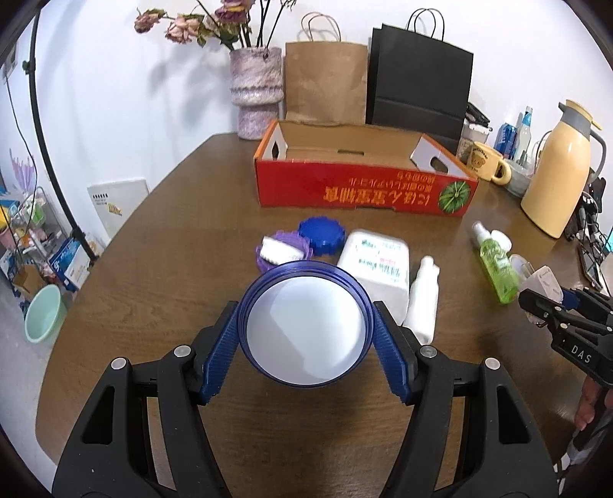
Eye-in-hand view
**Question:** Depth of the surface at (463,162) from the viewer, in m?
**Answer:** 0.530 m

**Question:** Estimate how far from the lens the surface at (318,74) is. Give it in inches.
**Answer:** 18.2 in

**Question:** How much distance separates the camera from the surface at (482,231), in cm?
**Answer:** 25.8 cm

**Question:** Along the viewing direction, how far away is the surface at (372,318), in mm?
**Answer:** 104 mm

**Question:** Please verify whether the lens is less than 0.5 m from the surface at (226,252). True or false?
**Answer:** True

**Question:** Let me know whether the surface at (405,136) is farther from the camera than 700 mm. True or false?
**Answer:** False

